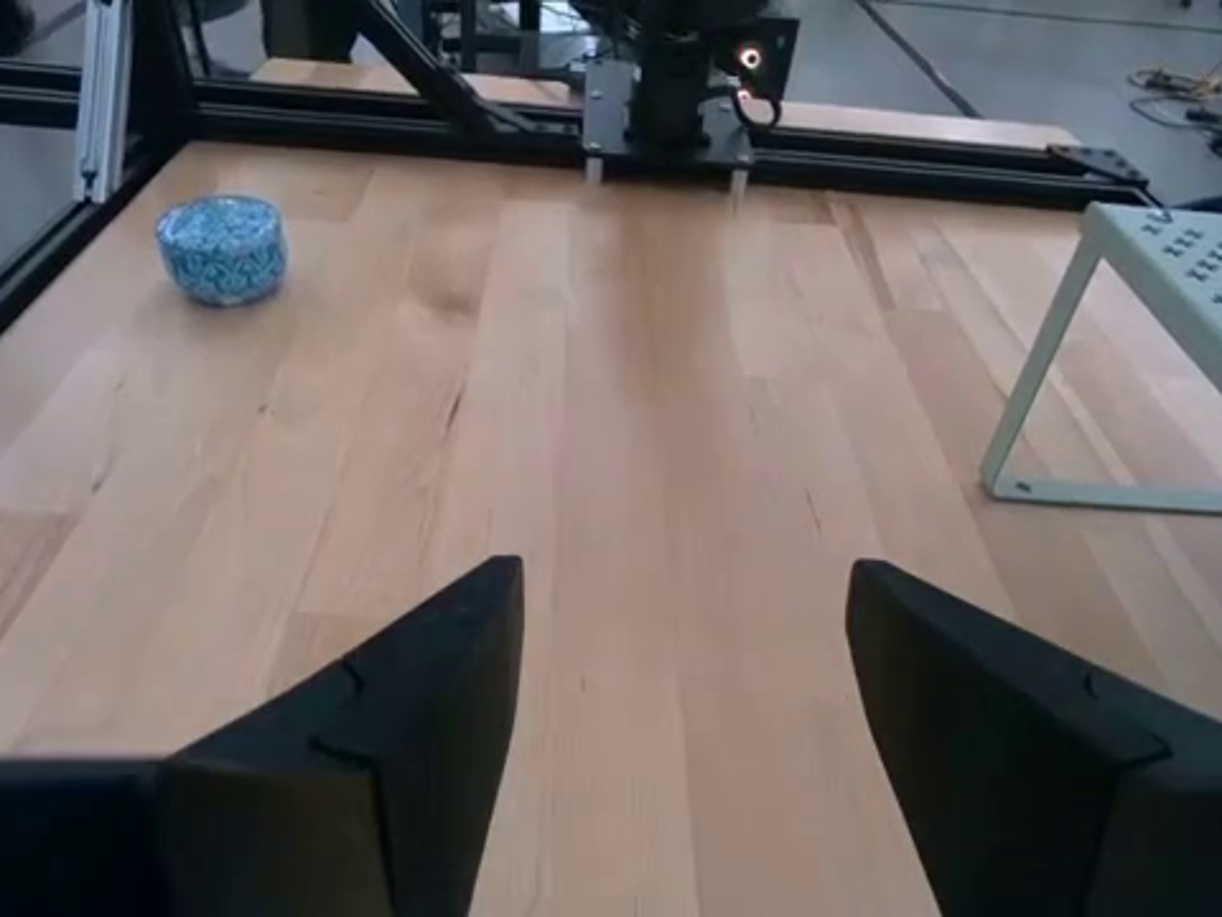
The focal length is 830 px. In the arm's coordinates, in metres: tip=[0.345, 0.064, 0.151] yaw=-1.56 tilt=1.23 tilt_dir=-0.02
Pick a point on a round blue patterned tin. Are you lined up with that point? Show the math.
Round blue patterned tin: at (222, 243)
Going straight down, the gripper lands: below the image
Error right in the image ≈ -0.205 m
Error up in the image ≈ 0.318 m
Image right, in the arm's axes = (cos(yaw), sin(yaw)) = (cos(-1.56), sin(-1.56)) = (0.011, -1.000)
Image up, in the arm's axes = (-sin(yaw), cos(yaw)) = (1.000, 0.011)
Move = error right × image right + error up × image up = -0.205 × (0.011, -1.000) + 0.318 × (1.000, 0.011) = (0.316, 0.208) m
Target = tip + move = (0.345, 0.064) + (0.316, 0.208) = (0.661, 0.272) m
Distance to move = √(0.316² + 0.208²) = 0.378 m
Lined up (within 0.02 m)? 0.378 ≥ 0.02, so no
